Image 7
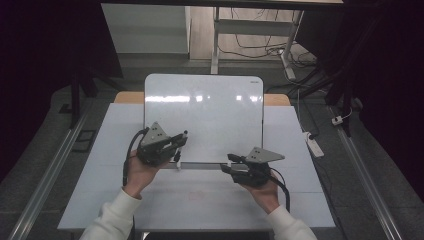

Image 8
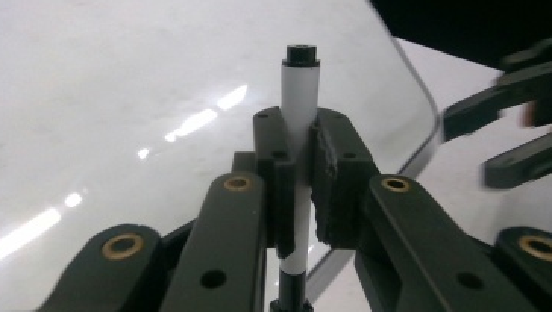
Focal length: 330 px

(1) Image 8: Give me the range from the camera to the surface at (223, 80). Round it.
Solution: 23 centimetres.
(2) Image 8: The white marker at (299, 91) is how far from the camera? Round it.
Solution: 10 centimetres.
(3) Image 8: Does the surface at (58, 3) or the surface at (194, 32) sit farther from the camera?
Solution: The surface at (194, 32).
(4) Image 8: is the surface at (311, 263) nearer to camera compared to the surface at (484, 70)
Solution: Yes.
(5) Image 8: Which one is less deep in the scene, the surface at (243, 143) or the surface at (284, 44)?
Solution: The surface at (243, 143).
